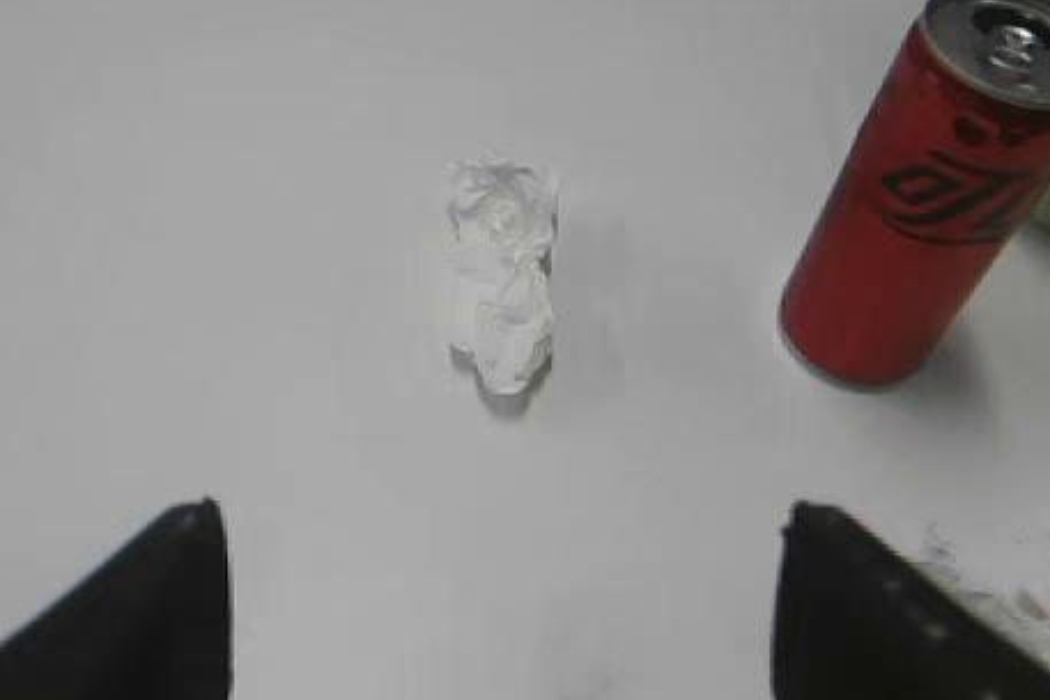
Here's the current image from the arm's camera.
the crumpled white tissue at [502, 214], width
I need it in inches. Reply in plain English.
Just about 1.3 in.
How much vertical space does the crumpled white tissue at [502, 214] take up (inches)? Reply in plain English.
It's 0.9 in tall.
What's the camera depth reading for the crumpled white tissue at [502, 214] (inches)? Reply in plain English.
Its depth is about 16.8 in.
